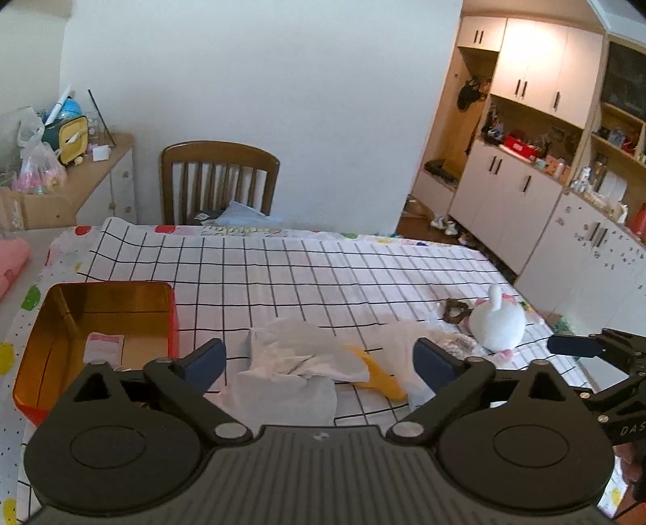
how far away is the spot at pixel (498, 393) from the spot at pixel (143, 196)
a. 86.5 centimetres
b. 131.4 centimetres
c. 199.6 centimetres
b.

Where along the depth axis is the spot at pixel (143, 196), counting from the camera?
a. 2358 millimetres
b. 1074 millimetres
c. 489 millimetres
b.

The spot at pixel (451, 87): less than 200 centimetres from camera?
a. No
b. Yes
a.

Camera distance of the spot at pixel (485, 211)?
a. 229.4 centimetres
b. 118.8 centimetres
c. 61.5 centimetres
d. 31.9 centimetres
a.

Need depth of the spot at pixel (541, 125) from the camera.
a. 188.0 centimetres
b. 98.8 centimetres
a.

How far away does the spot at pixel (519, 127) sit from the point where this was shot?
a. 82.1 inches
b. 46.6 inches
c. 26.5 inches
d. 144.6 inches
a.

